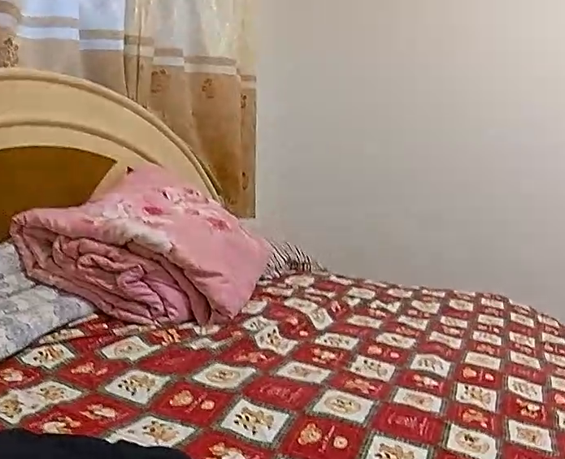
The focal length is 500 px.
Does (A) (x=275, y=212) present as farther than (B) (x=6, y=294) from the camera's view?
Yes

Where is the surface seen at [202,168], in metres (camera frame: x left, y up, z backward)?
(0.274, 0.220, -1.745)

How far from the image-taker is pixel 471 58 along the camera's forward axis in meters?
2.091

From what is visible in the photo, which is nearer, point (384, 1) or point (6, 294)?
point (6, 294)

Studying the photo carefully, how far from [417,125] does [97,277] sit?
1666 mm

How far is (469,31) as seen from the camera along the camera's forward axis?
2083 millimetres

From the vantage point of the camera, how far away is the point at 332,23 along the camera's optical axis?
2241 millimetres

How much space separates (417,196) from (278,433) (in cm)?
175.3

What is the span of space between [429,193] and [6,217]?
171.6 centimetres

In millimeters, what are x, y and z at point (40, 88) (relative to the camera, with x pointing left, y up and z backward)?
(541, 366, -1057)

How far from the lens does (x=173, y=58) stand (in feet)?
5.199

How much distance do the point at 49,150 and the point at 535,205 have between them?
75.33 inches

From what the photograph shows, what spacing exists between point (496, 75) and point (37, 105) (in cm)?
187.1

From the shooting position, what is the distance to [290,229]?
7.658ft

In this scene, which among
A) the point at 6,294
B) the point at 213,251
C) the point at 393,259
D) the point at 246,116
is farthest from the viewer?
the point at 393,259

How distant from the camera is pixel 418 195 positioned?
217.9cm

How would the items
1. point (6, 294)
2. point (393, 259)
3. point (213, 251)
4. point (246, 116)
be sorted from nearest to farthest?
point (6, 294)
point (213, 251)
point (246, 116)
point (393, 259)

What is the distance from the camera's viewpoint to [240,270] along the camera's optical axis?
3.774 ft

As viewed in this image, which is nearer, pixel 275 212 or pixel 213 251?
pixel 213 251

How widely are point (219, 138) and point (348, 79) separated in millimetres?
757

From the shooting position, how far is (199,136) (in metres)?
1.779

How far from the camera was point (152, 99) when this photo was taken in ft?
5.072

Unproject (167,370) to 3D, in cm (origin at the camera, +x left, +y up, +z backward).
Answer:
(17.6, -21.3, -72.7)
